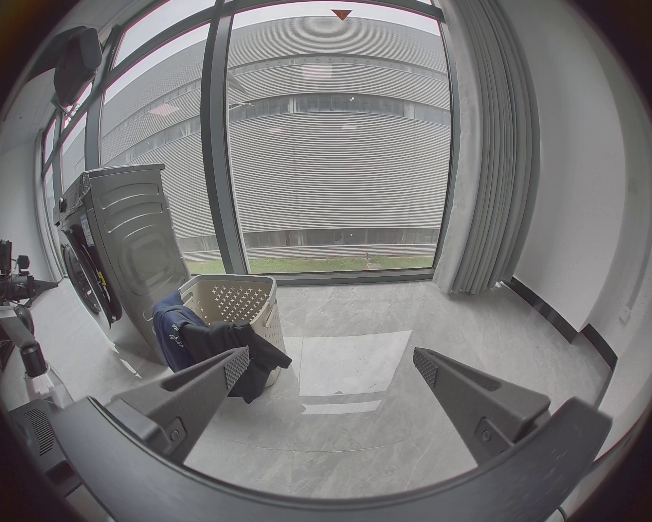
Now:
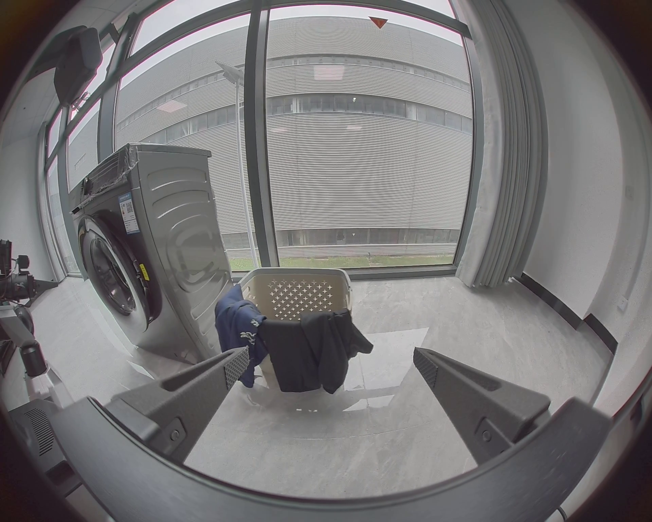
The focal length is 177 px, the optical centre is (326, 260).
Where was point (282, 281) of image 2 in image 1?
[222, 287]
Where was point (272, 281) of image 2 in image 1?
[215, 287]
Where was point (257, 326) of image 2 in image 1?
[177, 330]
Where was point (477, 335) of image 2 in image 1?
[445, 351]
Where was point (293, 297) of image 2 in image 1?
[235, 304]
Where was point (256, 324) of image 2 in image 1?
[176, 329]
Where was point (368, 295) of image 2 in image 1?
[330, 301]
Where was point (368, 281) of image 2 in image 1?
[335, 286]
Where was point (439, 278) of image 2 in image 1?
[414, 283]
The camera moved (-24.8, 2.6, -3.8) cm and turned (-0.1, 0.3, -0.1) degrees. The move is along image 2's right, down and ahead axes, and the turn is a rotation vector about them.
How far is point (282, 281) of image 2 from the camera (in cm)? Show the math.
Match in image 1: (222, 287)
Lens distortion: too large to triangulate
Estimated depth ≈ 69.2 cm
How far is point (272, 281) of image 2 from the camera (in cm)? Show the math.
Match in image 1: (215, 287)
Lens distortion: too large to triangulate
Estimated depth ≈ 69.4 cm
